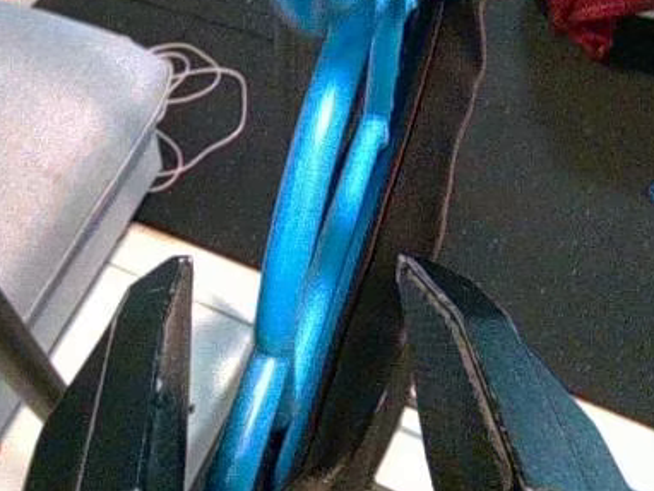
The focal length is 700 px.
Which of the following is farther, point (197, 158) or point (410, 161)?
point (197, 158)

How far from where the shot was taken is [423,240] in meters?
0.145

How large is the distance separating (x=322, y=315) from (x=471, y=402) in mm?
36

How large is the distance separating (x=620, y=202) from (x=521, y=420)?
3.843 ft

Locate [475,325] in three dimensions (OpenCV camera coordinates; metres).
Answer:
(0.018, 0.010, 0.092)

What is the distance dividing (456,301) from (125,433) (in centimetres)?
4.6

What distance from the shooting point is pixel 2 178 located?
67.4 centimetres

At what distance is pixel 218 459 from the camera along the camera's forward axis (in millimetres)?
99

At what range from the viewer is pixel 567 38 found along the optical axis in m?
1.349

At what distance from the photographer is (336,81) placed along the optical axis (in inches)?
3.72

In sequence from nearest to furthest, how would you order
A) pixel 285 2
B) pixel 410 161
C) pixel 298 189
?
pixel 285 2 < pixel 298 189 < pixel 410 161

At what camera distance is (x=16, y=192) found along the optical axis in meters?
0.670

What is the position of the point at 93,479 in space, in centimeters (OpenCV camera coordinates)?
(-2.3, 2.3, 6.9)

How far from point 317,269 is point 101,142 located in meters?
0.670

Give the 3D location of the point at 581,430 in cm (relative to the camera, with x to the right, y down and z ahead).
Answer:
(2.7, 2.0, 8.1)

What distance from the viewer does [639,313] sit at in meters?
1.066

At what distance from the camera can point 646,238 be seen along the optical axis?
113.1 centimetres

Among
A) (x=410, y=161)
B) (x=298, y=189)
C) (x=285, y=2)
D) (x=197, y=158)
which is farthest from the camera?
(x=197, y=158)

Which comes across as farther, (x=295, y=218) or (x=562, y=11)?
(x=562, y=11)

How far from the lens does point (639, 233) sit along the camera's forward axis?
1.136 meters

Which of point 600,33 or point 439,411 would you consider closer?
point 439,411

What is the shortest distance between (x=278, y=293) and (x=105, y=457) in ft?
0.114

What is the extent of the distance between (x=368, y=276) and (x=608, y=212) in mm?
1113
